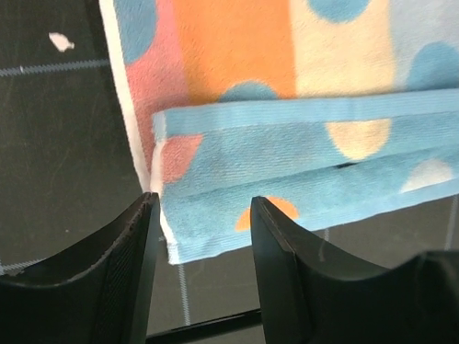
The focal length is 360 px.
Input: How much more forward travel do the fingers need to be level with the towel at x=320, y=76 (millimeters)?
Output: 86 mm
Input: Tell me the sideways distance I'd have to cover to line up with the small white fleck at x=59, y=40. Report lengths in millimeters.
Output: left 72 mm
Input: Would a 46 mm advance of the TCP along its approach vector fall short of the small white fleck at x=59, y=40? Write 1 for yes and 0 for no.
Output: 1
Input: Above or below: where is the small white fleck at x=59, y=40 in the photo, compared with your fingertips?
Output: above
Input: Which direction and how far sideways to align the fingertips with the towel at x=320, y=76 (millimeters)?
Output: right 66 mm
